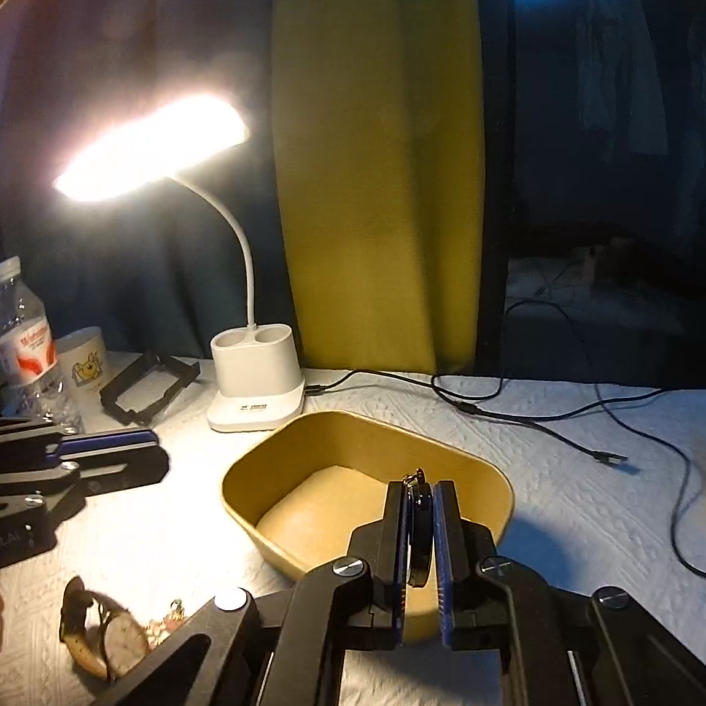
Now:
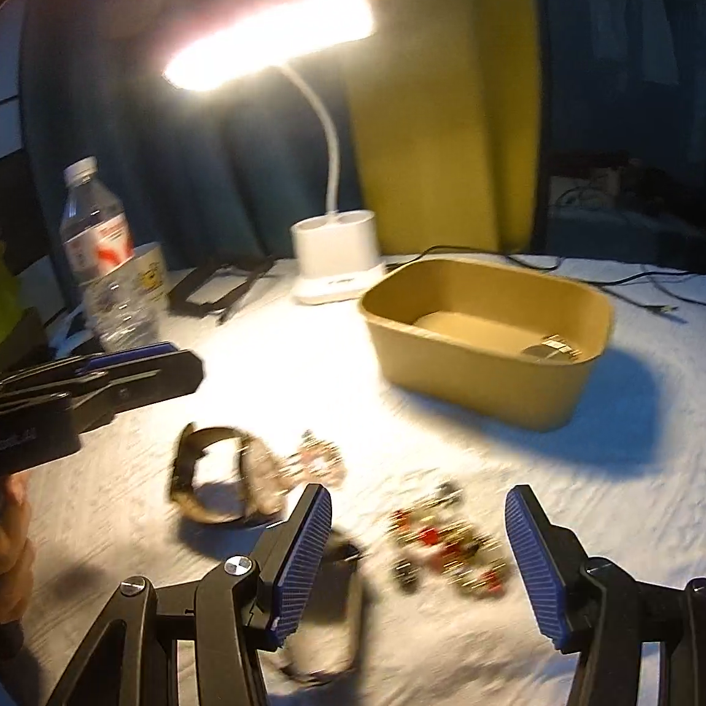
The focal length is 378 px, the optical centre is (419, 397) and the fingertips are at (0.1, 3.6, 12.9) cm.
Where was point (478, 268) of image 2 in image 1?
[372, 427]
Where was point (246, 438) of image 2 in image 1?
[110, 612]
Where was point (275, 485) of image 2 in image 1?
[140, 652]
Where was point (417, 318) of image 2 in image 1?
[298, 483]
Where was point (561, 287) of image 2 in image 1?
[459, 460]
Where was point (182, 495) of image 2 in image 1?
[71, 638]
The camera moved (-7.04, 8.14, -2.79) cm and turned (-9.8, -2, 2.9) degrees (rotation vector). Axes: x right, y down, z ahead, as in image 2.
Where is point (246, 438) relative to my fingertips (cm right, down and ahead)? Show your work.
In image 1: (110, 612)
Lens distortion: too large to triangulate
Depth ≈ 17.8 cm
Right of the camera ≈ -8.8 cm
Down from the camera ≈ 2.1 cm
From the fingertips = (right, down, depth) − fingertips = (-8.8, 2.1, 17.8) − (0.1, 3.6, 12.9) = (-8.9, -1.5, 4.9) cm
Between the fingers? no
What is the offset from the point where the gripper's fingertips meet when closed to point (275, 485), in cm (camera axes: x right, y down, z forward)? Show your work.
In image 1: (140, 652)
Lens distortion: too large to triangulate
Depth ≈ 18.7 cm
Right of the camera ≈ -7.7 cm
Down from the camera ≈ 4.7 cm
From the fingertips = (right, down, depth) − fingertips = (-7.7, 4.7, 18.7) − (0.1, 3.6, 12.9) = (-7.8, 1.1, 5.8) cm
Between the fingers? no
